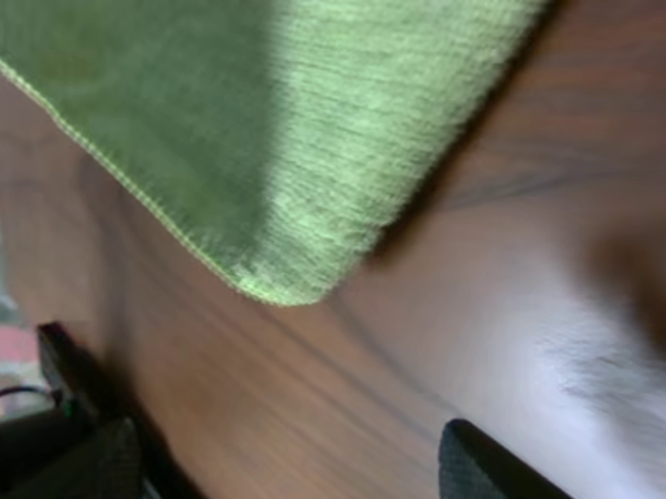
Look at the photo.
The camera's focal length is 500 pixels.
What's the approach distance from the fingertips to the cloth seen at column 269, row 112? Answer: around 10.0 cm
